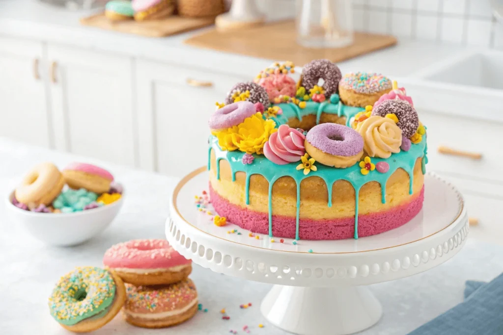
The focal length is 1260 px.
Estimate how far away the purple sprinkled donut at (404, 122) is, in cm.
127.9
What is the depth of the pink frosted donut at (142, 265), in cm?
129.3
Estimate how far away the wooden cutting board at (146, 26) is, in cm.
239.3
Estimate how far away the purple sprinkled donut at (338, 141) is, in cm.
122.5
